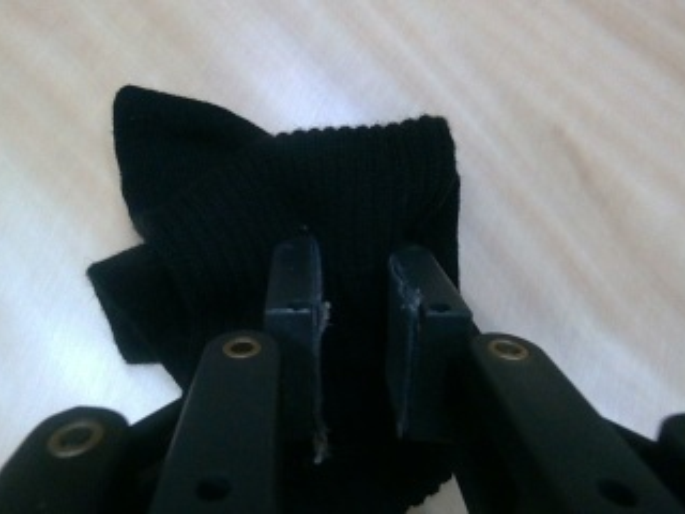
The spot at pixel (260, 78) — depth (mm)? 135 mm
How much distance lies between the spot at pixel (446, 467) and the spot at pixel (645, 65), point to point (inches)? 5.2 in
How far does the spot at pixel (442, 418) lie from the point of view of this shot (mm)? 80 mm
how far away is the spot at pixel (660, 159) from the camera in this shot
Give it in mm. 139 mm
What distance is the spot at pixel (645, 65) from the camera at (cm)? 14.6 cm
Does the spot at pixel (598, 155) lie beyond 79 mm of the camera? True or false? true
